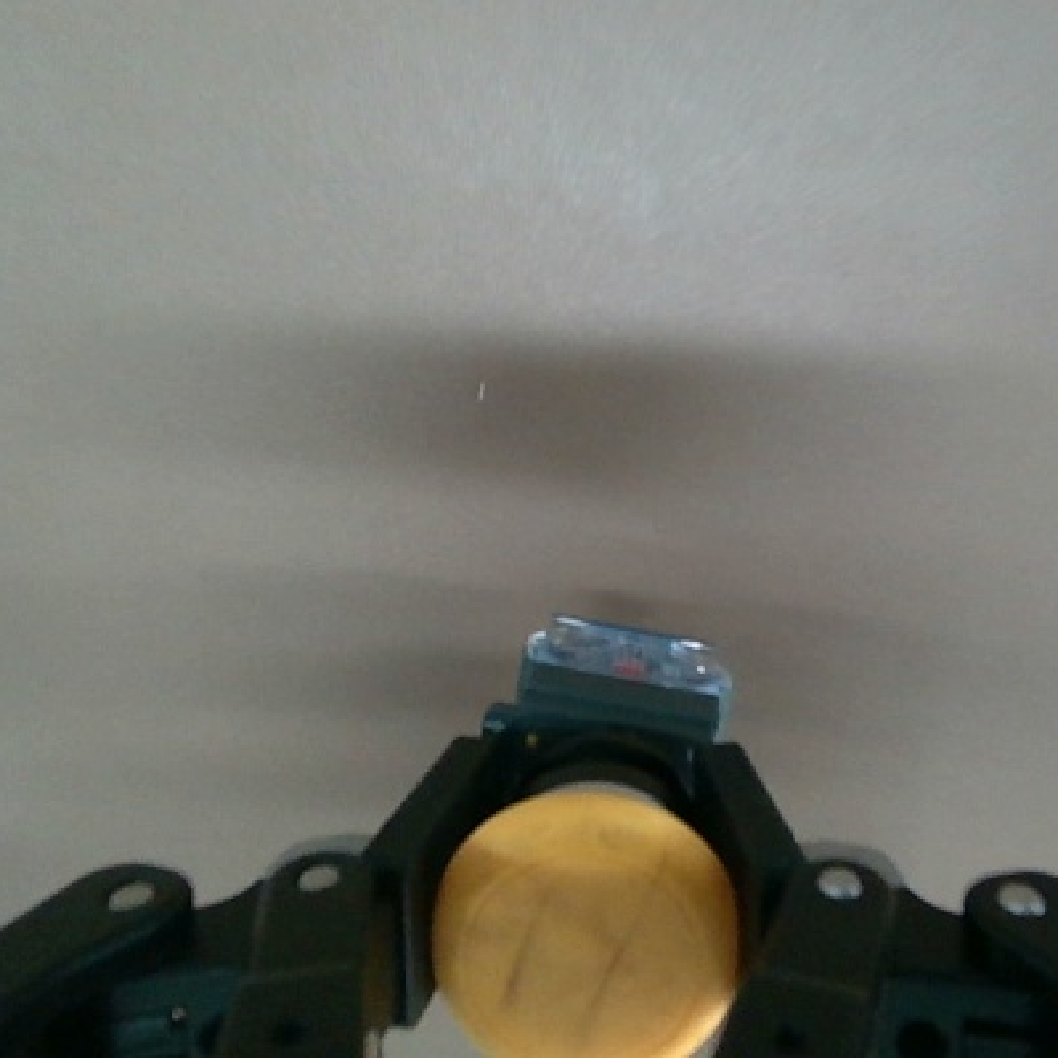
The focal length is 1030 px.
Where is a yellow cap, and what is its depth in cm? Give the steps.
Pixel: (587, 910)
Edge pixels: (433, 924), (735, 924)
Apparent span = 735 − 433 = 302 px
Actual span ≈ 3.8 cm
Depth = focal length × actual span / apparent span = 1030 × 3.8 / 302 = 13.0 cm
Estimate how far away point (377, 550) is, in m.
0.23
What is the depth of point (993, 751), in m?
0.24
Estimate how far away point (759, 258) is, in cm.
22.5
